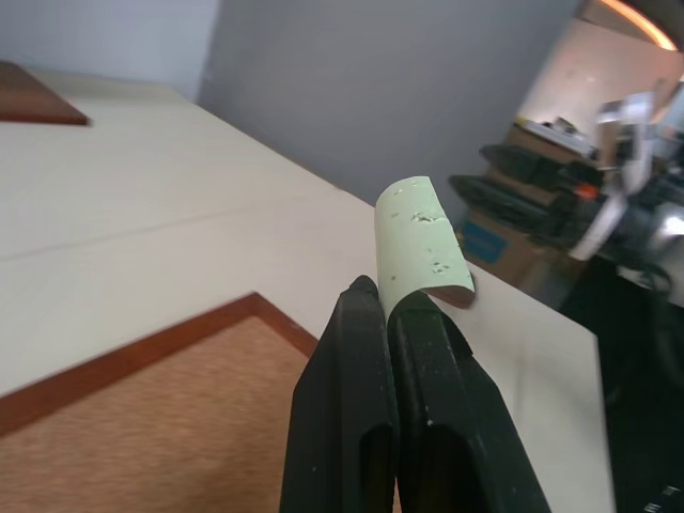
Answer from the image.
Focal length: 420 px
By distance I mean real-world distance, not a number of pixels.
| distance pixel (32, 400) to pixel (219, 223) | 9.4 in |
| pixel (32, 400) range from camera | 7.1 in |
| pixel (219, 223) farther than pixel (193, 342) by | 6.0 in |
